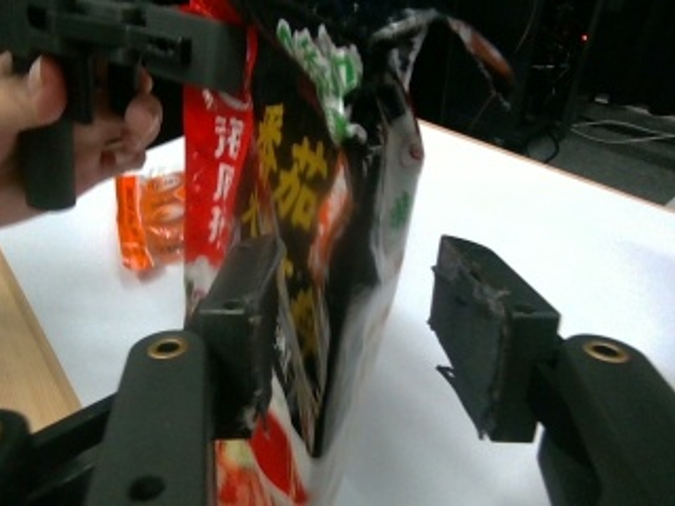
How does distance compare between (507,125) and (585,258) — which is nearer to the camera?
(585,258)

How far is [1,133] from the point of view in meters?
0.192

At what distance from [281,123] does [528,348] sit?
9.8 cm

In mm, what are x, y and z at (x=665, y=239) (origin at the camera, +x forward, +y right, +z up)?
(419, 289, 12)

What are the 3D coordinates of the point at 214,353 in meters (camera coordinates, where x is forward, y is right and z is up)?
(0.071, -0.019, -0.016)

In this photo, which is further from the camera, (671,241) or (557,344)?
(671,241)

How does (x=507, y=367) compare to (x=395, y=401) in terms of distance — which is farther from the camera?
(x=395, y=401)

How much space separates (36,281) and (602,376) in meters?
0.463

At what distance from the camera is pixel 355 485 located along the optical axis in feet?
0.862

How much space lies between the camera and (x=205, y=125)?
17.8cm

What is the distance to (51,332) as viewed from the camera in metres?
0.358

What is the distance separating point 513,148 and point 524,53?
1.277ft

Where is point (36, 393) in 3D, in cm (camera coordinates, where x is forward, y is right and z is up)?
(32.6, -22.3, -10.4)

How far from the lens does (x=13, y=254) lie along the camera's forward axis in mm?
436

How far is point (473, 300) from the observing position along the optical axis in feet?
0.278

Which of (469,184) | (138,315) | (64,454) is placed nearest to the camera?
(64,454)

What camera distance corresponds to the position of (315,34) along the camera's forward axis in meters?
0.115

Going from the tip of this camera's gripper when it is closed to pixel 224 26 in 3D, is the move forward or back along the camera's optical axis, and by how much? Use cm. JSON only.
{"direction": "forward", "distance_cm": 4.0}

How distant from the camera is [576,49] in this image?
1.544 metres

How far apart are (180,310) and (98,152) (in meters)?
0.176

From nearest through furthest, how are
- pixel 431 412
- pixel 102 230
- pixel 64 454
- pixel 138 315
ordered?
1. pixel 64 454
2. pixel 431 412
3. pixel 138 315
4. pixel 102 230

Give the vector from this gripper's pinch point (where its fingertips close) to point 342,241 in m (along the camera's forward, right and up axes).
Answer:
(0.008, -0.001, 0.009)

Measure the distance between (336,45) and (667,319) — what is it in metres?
0.355

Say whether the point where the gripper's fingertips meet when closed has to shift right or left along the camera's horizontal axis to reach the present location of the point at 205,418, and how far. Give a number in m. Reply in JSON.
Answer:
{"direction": "left", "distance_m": 0.018}

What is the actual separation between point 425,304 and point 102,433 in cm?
32.1

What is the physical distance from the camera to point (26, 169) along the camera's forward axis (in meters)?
0.214

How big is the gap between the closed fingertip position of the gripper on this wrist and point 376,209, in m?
0.019
